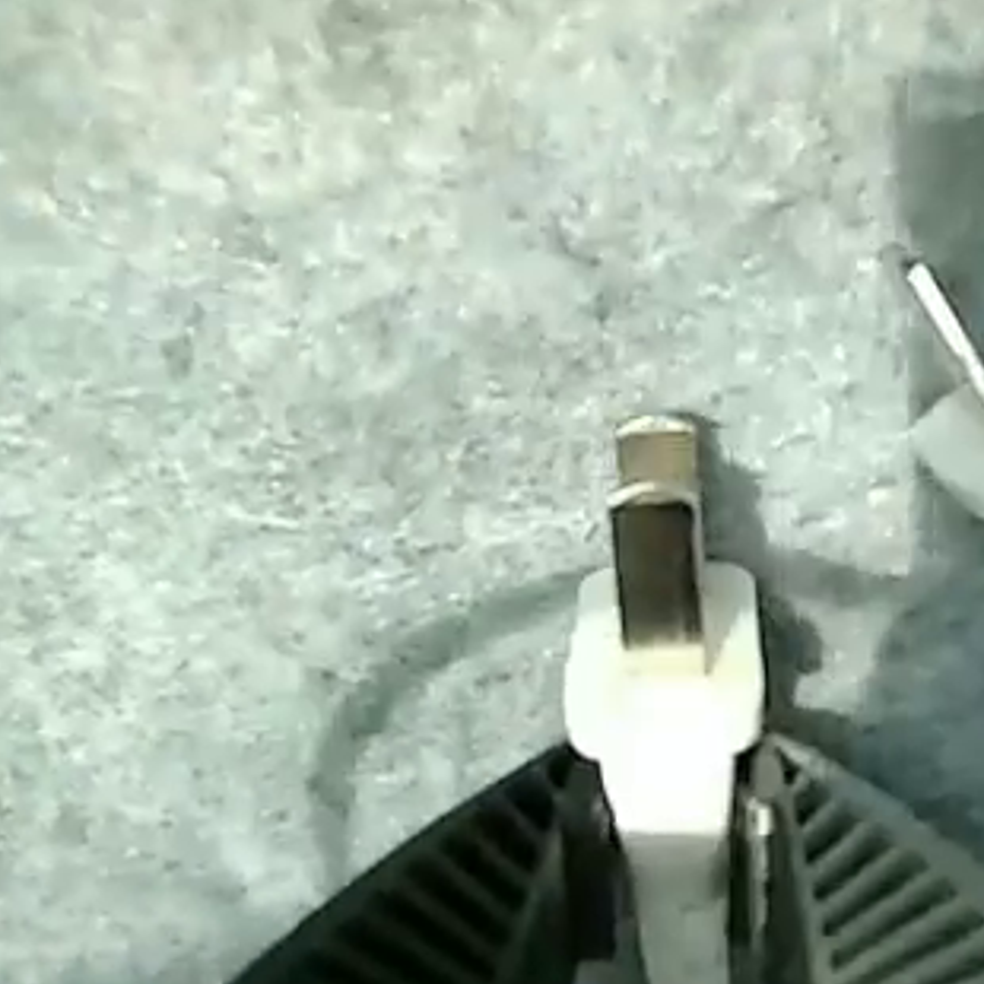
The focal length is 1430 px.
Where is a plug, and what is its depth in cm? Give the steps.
Location: (664, 677)
Opposite edges: (566, 723), (760, 723)
Apparent size = 760 − 566 = 194 px
Real size ≈ 1.5 cm
Distance = focal length × real size / apparent size = 1430 × 1.5 / 194 = 11.1 cm
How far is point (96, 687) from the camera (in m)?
0.118
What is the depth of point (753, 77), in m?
0.096
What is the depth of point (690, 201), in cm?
9.9
